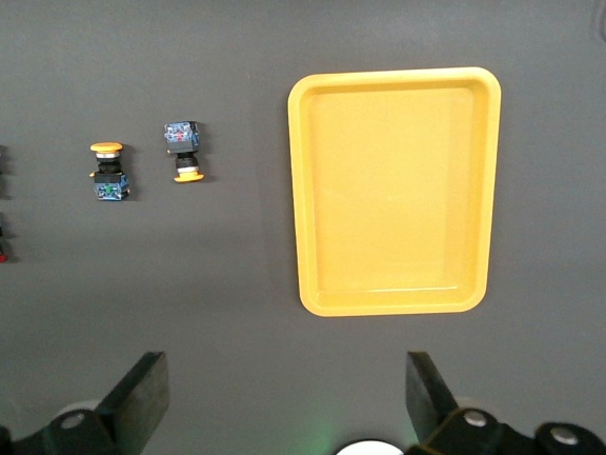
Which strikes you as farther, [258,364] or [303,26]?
[258,364]

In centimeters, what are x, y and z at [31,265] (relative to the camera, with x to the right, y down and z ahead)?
(-41.8, 5.9, 62.3)

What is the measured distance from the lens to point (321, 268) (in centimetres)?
60.2

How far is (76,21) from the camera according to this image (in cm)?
51.9

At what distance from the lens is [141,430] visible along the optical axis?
0.13 meters

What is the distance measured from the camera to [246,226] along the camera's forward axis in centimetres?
59.0

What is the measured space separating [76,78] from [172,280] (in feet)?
1.01

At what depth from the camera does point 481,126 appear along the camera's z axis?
0.52 meters

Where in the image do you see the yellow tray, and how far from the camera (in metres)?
(392, 190), 0.564 metres

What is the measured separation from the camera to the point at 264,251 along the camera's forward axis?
0.60 m

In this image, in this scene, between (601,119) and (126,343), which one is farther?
(126,343)

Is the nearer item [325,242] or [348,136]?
[348,136]

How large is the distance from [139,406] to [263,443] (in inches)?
25.86

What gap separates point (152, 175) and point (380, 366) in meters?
0.45

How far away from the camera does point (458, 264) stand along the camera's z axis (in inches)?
23.37

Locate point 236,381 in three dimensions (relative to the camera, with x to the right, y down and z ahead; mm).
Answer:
(-109, 252, 668)

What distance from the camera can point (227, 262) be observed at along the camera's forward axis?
608 mm

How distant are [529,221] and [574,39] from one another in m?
0.24
